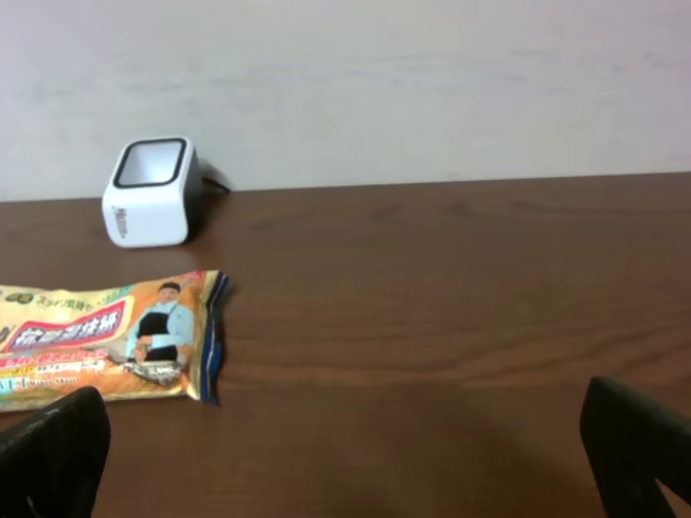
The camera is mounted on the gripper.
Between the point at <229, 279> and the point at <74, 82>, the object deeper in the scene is the point at <74, 82>.
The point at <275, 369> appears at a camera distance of 34 cm.
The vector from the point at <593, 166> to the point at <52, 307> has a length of 60 cm.
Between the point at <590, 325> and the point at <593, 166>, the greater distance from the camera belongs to the point at <593, 166>.
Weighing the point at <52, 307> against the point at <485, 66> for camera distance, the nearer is the point at <52, 307>.
